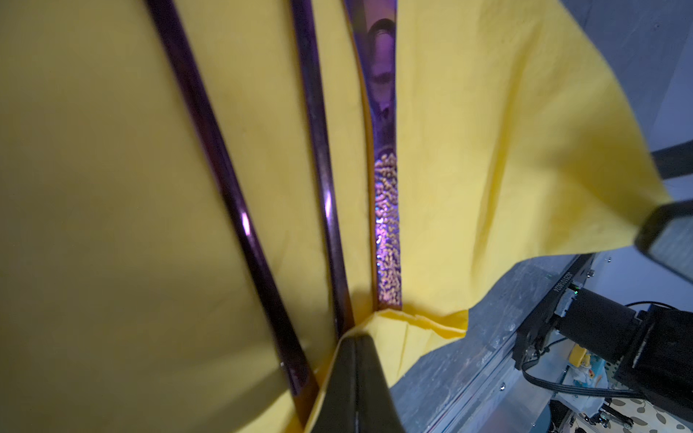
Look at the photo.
the point at (x=191, y=386) vs the point at (x=499, y=125) farther - The point at (x=499, y=125)
napkin (x, y) - (x=490, y=148)
